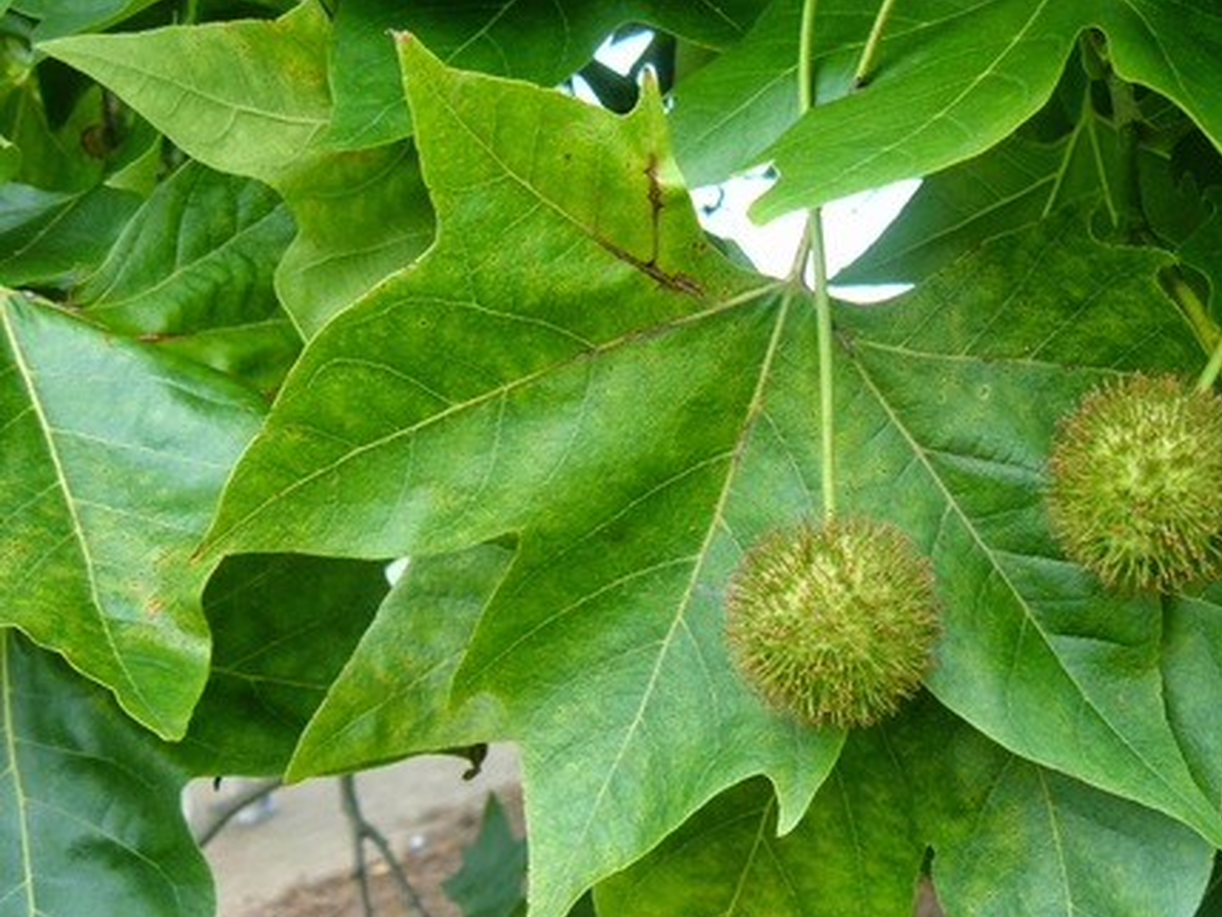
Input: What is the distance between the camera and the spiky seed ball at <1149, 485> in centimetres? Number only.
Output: 37.2
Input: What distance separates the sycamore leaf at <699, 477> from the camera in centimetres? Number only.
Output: 40.5
